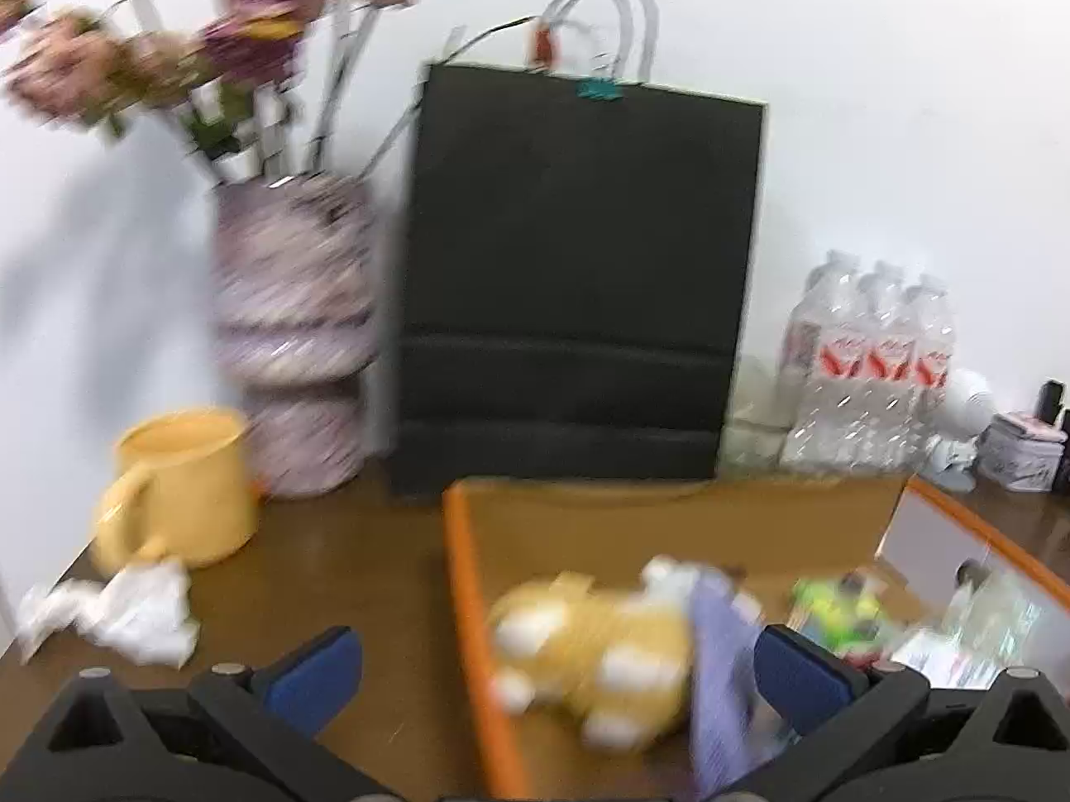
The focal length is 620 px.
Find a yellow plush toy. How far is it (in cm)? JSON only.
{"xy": [601, 654], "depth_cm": 24.4}
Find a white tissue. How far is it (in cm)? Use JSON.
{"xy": [137, 617], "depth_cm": 27.5}
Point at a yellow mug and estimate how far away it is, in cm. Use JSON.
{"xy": [183, 497], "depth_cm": 33.2}
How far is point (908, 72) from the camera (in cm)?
47.3
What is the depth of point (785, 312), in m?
0.574
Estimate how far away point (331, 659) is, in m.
0.122
